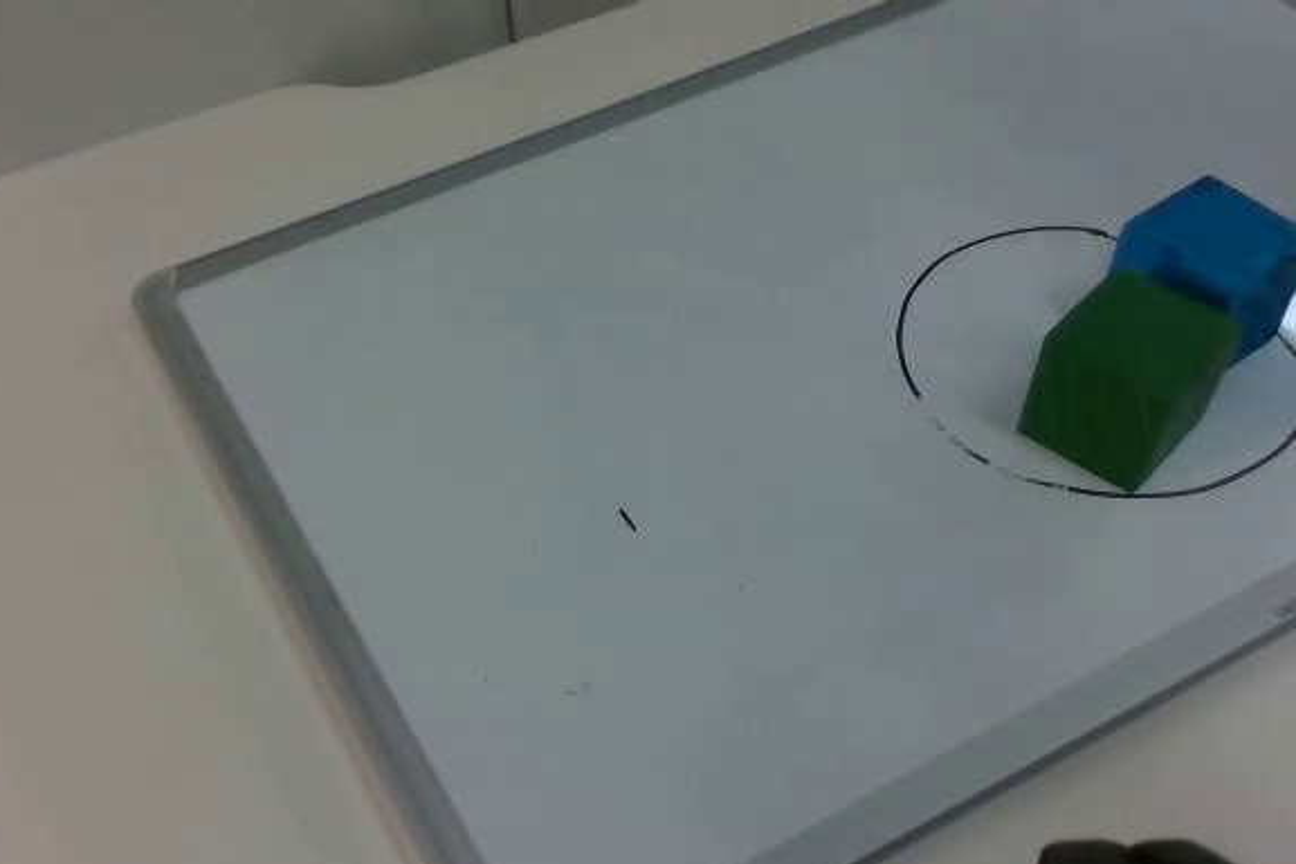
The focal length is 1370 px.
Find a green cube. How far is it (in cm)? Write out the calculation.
Position in the image: (1133, 364)
Opposite edges: (1076, 464), (1171, 290)
Span in pixels = √((1171 - 1076)² + (464 - 290)²) = 198 px
Real span ≈ 6.7 cm
Distance from the camera = focal length · real span / span in pixels = 1370 · 6.7 / 198 = 46.4 cm
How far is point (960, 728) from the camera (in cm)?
44.0
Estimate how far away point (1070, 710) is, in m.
0.44
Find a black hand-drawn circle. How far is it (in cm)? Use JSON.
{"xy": [1038, 230], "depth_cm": 59.6}
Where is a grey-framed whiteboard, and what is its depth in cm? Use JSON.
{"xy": [690, 593], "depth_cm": 48.2}
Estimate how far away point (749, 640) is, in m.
0.47
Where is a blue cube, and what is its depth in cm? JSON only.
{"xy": [1214, 245], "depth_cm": 50.1}
